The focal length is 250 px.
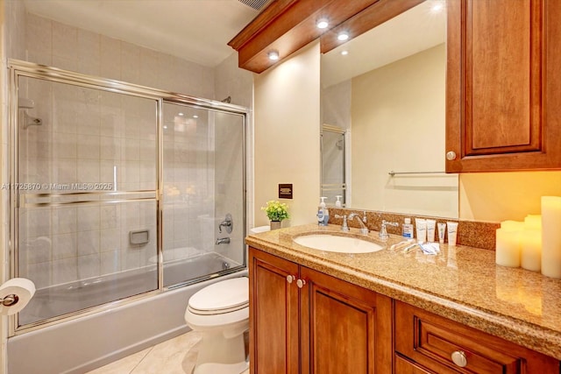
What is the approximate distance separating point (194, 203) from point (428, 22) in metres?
2.58

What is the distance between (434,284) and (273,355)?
0.82m

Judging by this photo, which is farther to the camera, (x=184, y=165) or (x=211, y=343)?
(x=184, y=165)

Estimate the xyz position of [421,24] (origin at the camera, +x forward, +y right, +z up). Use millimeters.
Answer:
(1228, 703, 815)

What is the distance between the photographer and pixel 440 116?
116 cm

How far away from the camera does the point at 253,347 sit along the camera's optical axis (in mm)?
1279

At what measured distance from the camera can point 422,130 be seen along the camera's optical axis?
124 centimetres

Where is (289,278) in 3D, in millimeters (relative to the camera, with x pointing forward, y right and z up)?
(1048, 39, -393)

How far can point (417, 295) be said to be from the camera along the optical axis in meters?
0.67

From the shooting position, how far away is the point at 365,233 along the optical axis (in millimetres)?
1322

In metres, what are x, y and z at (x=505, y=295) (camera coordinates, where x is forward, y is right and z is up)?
(0.63, 0.58, -0.28)

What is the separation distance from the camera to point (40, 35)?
2023 mm

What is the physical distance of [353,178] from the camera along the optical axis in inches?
61.1

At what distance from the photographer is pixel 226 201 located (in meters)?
2.75

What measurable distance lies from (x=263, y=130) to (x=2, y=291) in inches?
71.9

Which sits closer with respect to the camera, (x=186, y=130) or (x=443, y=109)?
(x=443, y=109)

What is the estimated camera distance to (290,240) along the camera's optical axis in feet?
4.05

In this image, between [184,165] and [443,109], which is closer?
[443,109]

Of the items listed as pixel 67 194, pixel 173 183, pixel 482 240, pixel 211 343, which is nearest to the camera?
pixel 482 240

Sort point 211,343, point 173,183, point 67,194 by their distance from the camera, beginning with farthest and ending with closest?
1. point 173,183
2. point 67,194
3. point 211,343

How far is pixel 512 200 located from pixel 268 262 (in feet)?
3.44

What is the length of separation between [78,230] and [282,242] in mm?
2137

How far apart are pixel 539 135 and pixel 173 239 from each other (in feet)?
9.30
